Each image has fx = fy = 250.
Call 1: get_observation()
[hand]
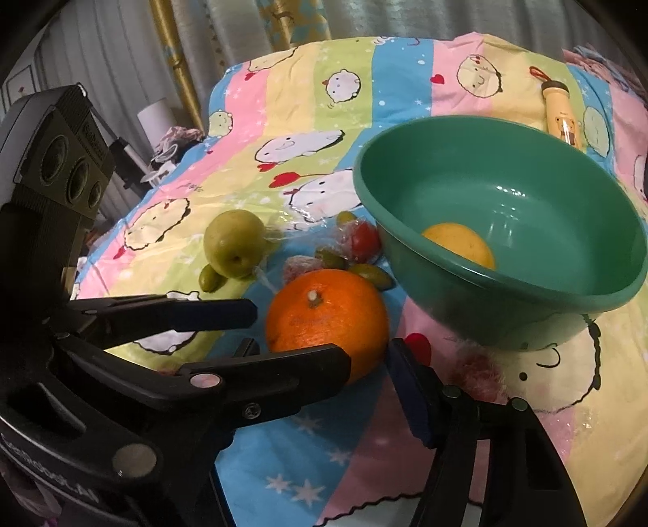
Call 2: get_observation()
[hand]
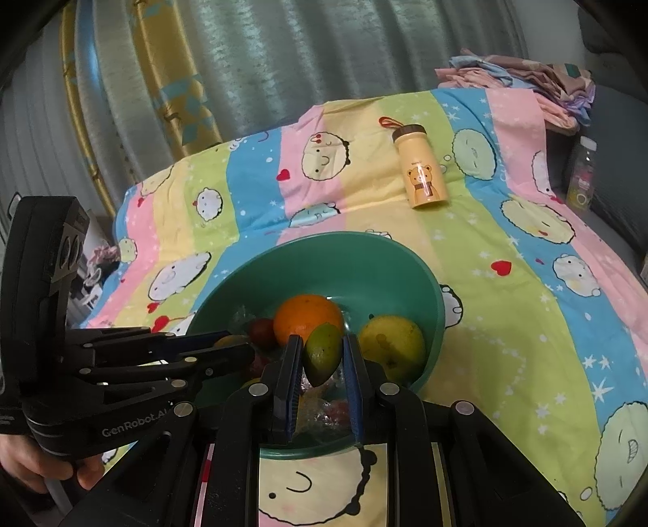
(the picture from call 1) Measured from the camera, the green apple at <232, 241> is 179 mm away.
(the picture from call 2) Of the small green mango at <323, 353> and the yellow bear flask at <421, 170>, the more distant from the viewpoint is the yellow bear flask.
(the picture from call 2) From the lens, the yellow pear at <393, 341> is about 159 mm away.
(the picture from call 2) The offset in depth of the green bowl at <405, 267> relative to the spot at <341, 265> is -57 mm.
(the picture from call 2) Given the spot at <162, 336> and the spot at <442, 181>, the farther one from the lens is the spot at <442, 181>.
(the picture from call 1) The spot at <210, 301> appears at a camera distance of 134 mm.
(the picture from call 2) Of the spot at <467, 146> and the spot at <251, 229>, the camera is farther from the spot at <251, 229>.
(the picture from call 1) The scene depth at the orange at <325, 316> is 103 mm.
